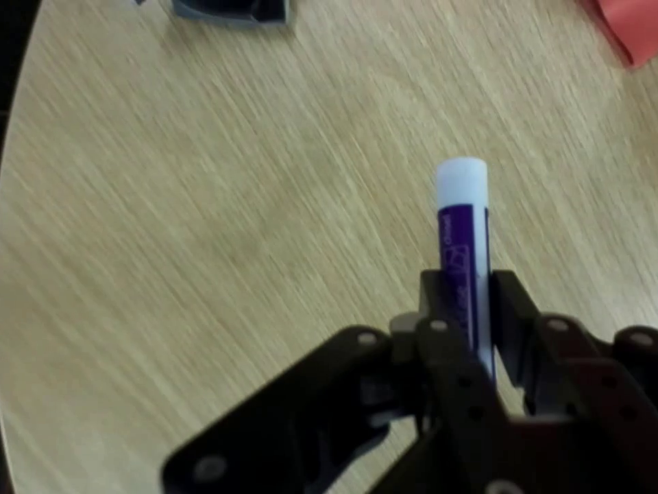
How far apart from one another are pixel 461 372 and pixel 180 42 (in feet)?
0.595

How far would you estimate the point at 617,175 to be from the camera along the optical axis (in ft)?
0.728

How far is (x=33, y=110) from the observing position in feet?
0.724

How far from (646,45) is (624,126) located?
0.034 meters

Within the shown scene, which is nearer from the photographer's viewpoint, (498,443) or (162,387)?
(498,443)

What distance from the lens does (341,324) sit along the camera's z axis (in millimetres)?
242

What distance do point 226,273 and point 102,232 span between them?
0.056m

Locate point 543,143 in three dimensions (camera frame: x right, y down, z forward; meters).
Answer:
(0.097, -0.047, 0.220)

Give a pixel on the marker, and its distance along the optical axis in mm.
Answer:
(462, 240), 160 mm

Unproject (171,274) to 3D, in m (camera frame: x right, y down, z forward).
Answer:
(-0.071, 0.012, 0.235)

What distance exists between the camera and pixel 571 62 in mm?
211

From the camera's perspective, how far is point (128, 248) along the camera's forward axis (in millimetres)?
232

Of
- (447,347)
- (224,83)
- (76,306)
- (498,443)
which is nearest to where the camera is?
(498,443)

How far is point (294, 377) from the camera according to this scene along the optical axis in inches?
4.22

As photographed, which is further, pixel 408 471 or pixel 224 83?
pixel 224 83

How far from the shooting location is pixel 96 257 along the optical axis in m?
0.233

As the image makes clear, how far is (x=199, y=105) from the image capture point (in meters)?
0.220
